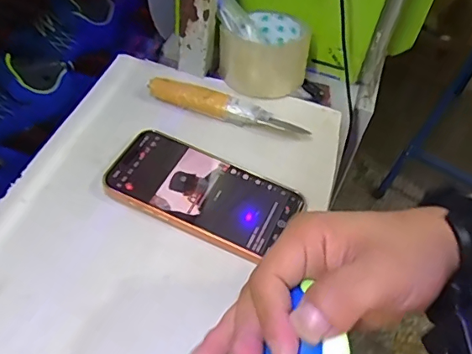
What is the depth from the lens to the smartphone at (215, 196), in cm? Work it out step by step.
Opposite edges: (119, 156), (282, 231)
Real size across the view ≈ 15.5 cm
Size in pixels = √((282 − 119)² + (231 − 156)²) = 179 px
Focal length ≈ 490 px
Depth = focal length × real size / size in pixels = 490 × 15.5 / 179 = 42.4 cm
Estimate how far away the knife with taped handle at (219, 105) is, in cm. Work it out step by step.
Opposite edges: (148, 83), (310, 134)
Real size across the view ≈ 17.1 cm
Size in pixels = √((310 − 148)² + (134 − 83)²) = 170 px
Depth = focal length × real size / size in pixels = 490 × 17.1 / 170 = 49.3 cm
